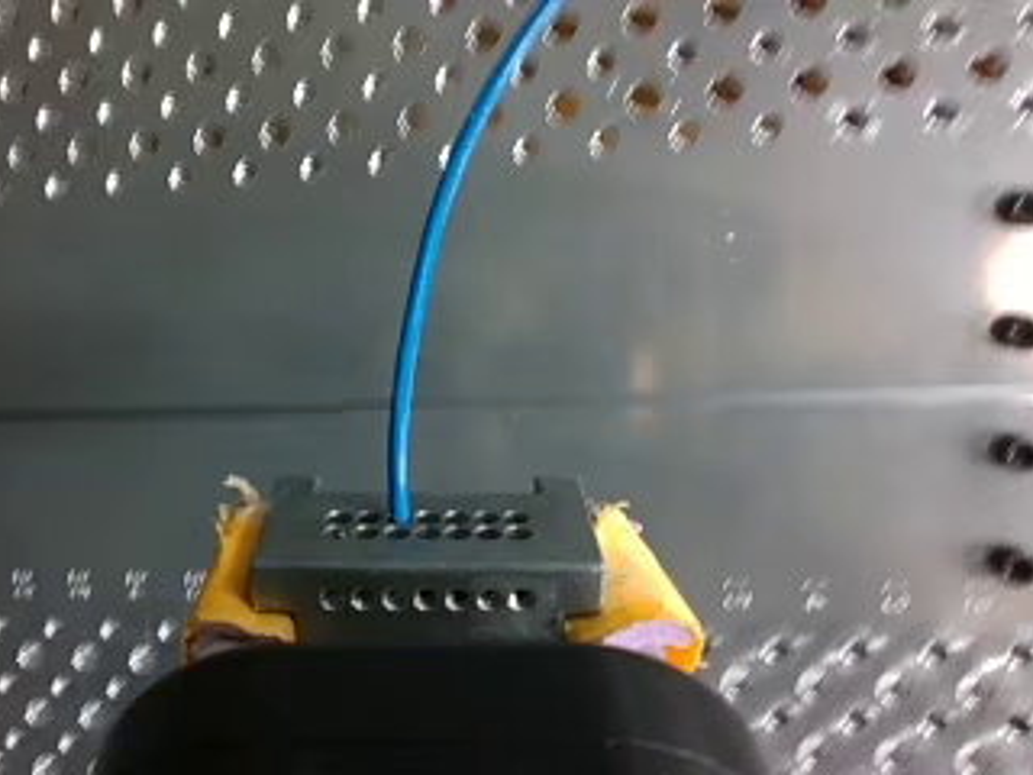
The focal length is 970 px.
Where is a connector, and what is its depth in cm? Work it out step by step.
Pixel: (434, 540)
Opposite edges: (256, 558), (598, 558)
Size in the image = 598 - 256 = 342 px
Physical size ~ 4.2 cm
Depth = focal length * physical size / size in the image = 970 * 4.2 / 342 = 11.9 cm
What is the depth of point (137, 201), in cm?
28.4
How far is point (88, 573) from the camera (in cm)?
30.8
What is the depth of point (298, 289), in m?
0.28
